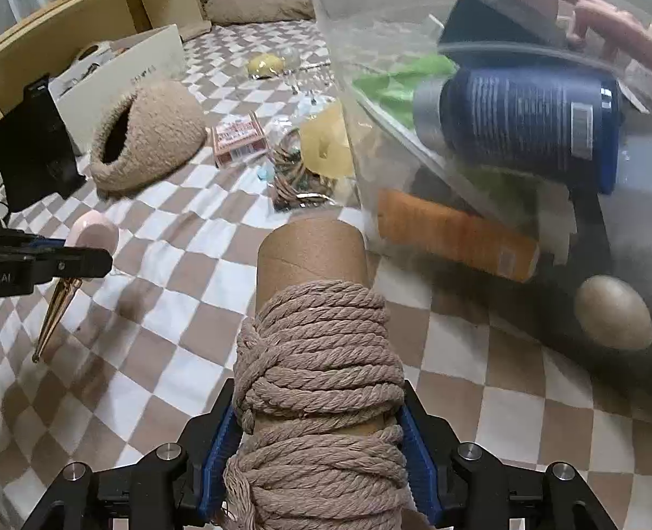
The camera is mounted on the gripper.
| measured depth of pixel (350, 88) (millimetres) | 137 |
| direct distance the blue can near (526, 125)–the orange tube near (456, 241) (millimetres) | 79 |
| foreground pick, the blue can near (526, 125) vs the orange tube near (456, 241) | blue can |
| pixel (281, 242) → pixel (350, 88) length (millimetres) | 79 |
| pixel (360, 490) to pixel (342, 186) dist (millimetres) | 234 |
